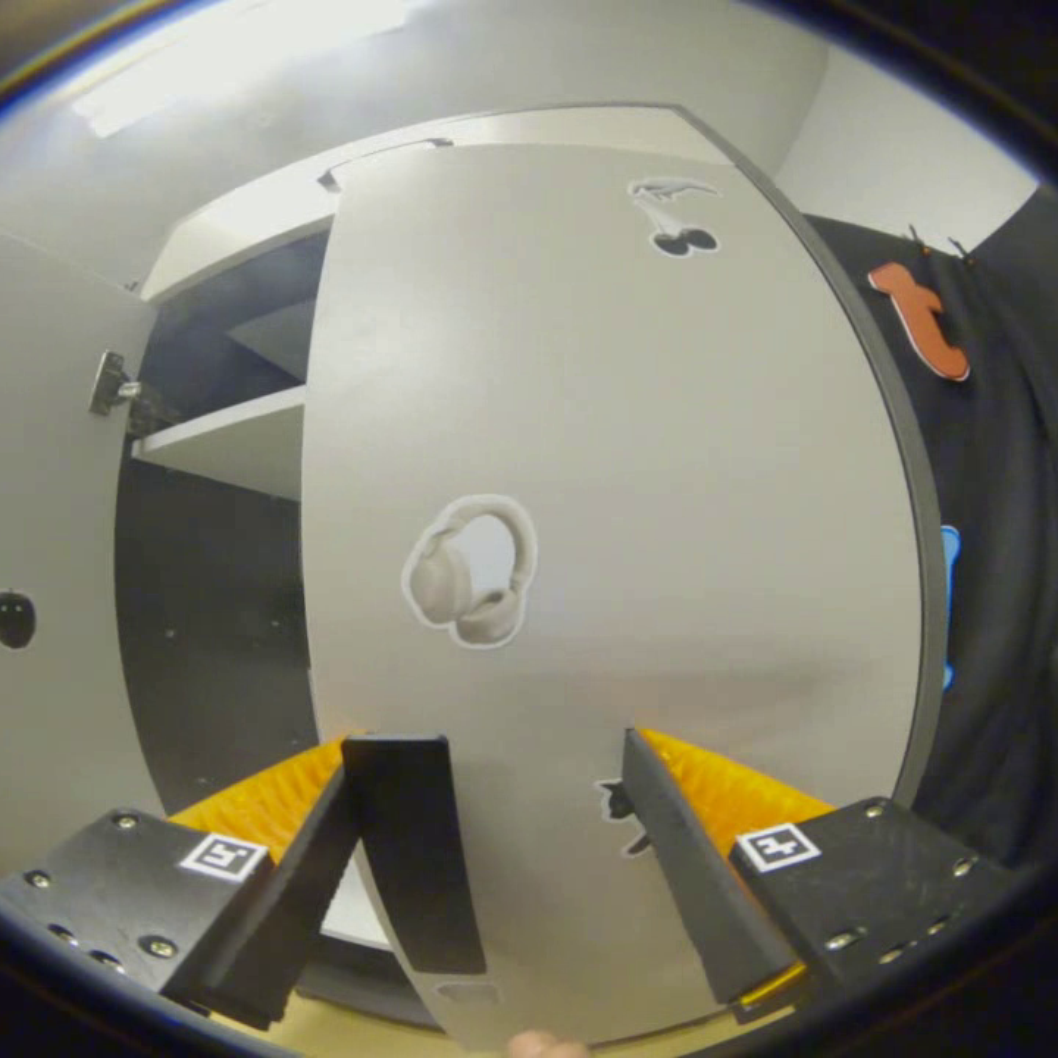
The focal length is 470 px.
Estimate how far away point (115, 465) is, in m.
0.276
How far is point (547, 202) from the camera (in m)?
0.188
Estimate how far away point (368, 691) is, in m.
0.164
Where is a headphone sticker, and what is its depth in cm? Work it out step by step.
Location: (484, 614)
Edges: (410, 555), (529, 581)
Size in pixels = sqrt((529 - 410)^2 + (581 - 555)^2) = 122 px
Physical size: about 4.4 cm
Depth = focal length * physical size / size in pixels = 470 * 4.4 / 122 = 17.0 cm
